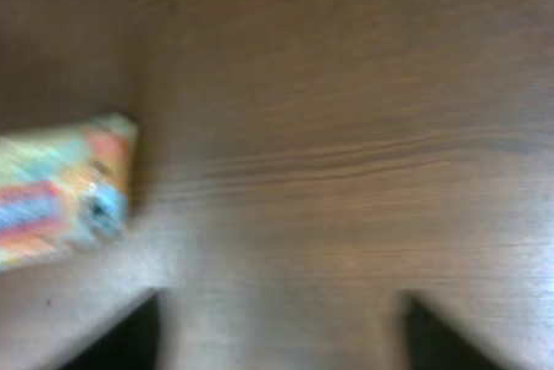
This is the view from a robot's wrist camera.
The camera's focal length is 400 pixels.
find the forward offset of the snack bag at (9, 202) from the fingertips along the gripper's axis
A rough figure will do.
~10 inches.

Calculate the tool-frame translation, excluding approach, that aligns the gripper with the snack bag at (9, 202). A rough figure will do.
Left: 10 inches, down: 5 inches.

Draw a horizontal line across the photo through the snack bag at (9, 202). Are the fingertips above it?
No.

